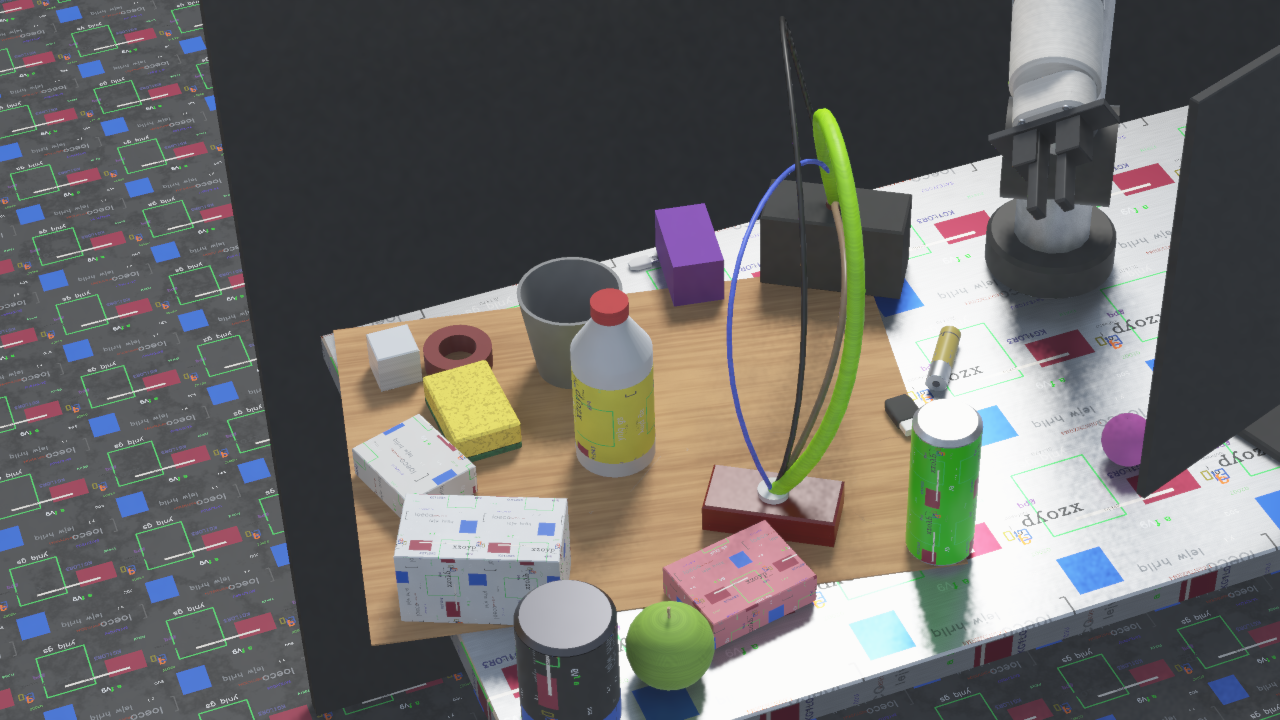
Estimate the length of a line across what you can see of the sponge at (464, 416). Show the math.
Physical span ≈ 6.1 cm
Edges: (439, 429), (504, 396)
Span in pixels = sqrt((504 - 439)^2 + (429 - 396)^2) = 73 px
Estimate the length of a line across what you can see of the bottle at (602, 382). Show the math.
Physical span ≈ 6.4 cm
Edges: (572, 384), (653, 381)
Span in pixels = sqrt((653 - 572)^2 + (384 - 381)^2) = 81 px
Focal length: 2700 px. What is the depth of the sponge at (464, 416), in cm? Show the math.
Distance from the camera = focal length * physical span / span in pixels = 2700 * 6.1 / 73 = 225.6 cm
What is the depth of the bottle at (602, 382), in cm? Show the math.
Distance from the camera = focal length * physical span / span in pixels = 2700 * 6.4 / 81 = 213.3 cm
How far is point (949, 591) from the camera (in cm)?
207.1
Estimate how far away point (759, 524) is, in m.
2.09
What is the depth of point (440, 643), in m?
3.03
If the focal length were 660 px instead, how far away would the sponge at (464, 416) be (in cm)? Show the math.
Distance from the camera = focal length * physical span / span in pixels = 660 * 6.1 / 73 = 55.2 cm
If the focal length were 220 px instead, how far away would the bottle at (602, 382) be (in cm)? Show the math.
Distance from the camera = focal length * physical span / span in pixels = 220 * 6.4 / 81 = 17.4 cm
